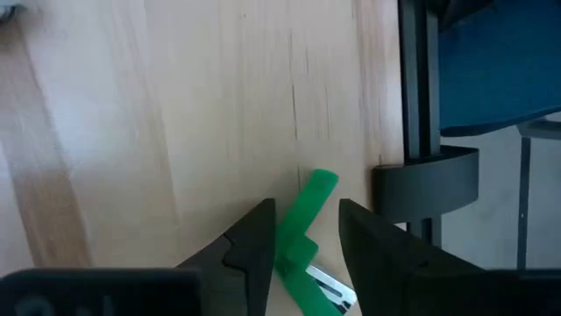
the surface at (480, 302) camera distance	4.1 cm.
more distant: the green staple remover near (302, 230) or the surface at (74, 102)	The green staple remover near (302, 230).
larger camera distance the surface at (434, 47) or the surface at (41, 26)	The surface at (434, 47).
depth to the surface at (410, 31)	11.9 cm.
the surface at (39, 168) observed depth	8.2 cm.
